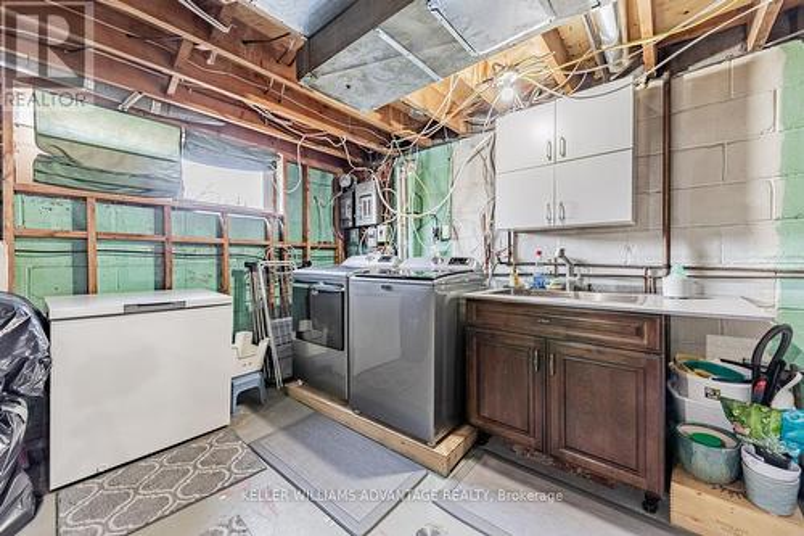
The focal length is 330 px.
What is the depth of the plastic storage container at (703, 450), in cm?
148.1
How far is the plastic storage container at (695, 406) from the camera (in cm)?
160.4
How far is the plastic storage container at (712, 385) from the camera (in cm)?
158.7
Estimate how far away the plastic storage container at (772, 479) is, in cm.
130.7
